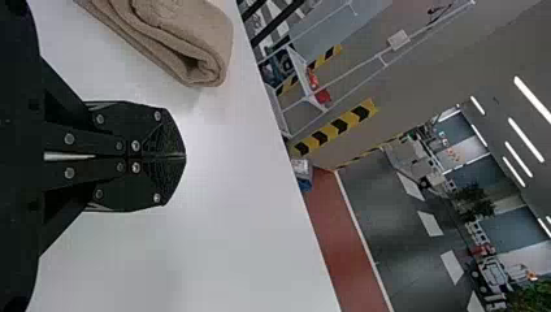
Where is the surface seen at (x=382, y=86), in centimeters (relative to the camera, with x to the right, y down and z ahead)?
(75.6, -50.2, 206.6)

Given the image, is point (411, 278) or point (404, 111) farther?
point (411, 278)

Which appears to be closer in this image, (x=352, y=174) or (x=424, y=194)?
(x=352, y=174)

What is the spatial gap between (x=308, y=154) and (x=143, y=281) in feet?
7.48

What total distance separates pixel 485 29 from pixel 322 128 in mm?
1220

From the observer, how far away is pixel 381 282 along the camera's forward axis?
2693 millimetres

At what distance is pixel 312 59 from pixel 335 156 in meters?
0.92

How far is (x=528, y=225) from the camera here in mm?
11457

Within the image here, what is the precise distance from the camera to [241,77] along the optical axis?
54.9 centimetres

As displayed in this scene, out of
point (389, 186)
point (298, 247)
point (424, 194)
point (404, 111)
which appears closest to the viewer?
point (298, 247)

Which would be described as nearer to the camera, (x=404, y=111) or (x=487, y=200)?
(x=404, y=111)

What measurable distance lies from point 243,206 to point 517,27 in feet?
7.31

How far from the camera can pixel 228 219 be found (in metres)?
0.34

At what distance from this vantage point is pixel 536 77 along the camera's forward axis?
178.11 inches

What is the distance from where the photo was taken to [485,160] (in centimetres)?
1257.7

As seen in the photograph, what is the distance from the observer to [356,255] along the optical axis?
2540 millimetres

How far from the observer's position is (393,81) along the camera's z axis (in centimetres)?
202.5

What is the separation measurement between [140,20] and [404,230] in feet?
15.73

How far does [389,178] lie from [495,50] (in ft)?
12.60

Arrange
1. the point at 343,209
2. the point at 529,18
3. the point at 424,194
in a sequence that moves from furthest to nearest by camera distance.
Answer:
the point at 424,194
the point at 343,209
the point at 529,18

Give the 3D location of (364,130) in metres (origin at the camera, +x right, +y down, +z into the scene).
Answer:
(0.713, -0.203, 2.371)

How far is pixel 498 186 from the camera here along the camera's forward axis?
12.20 meters

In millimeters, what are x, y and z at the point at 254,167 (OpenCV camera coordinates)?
(-39, 19, 434)
